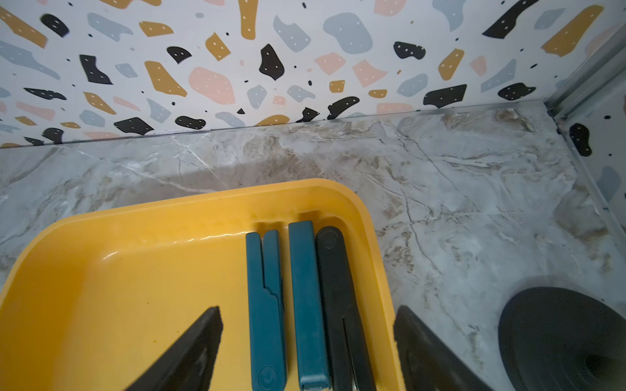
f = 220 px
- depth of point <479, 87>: 12.1in
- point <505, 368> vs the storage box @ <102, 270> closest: point <505, 368>
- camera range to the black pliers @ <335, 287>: 8.5in
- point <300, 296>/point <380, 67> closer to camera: point <300, 296>
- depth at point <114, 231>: 10.3in
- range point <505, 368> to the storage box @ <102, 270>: 17.8in
